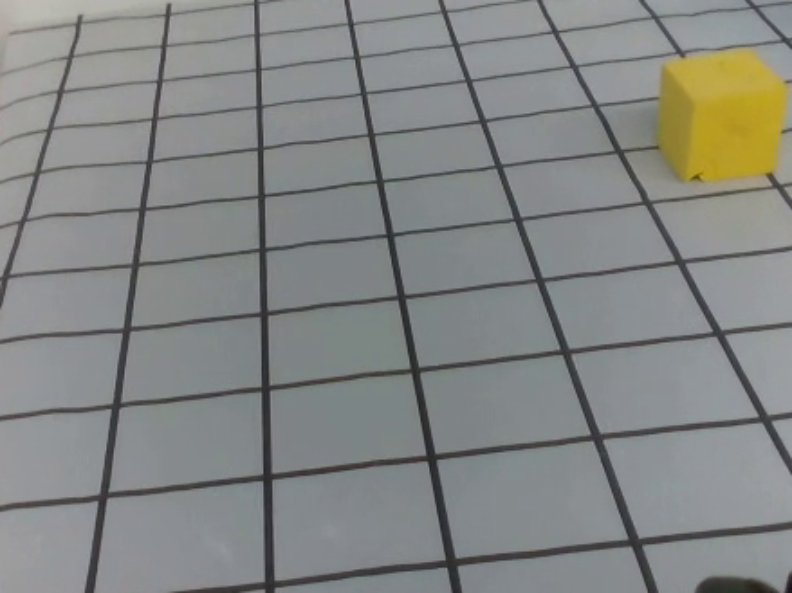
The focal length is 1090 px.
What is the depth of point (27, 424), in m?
0.351
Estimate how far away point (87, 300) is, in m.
0.404
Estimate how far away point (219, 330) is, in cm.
38.2
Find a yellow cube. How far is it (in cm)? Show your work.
Location: (722, 100)
Endpoints: (659, 115), (783, 115)
Apparent size = 783 − 659 = 124 px
Physical size ≈ 4.7 cm
Distance from the camera = focal length × physical size ÷ apparent size = 1090 × 4.7 ÷ 124 = 41.3 cm
